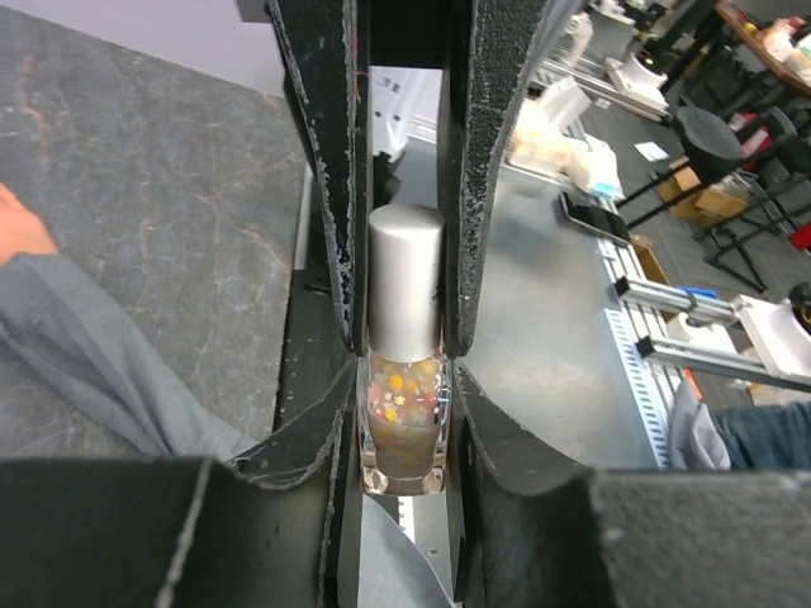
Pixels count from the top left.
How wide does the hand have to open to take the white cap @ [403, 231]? 1.4 cm
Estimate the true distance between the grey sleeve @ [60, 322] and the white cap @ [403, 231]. 40.2 cm
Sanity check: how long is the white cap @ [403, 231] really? 3.3 cm
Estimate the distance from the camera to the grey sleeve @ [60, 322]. 38.5 cm
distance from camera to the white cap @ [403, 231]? 9.3 cm
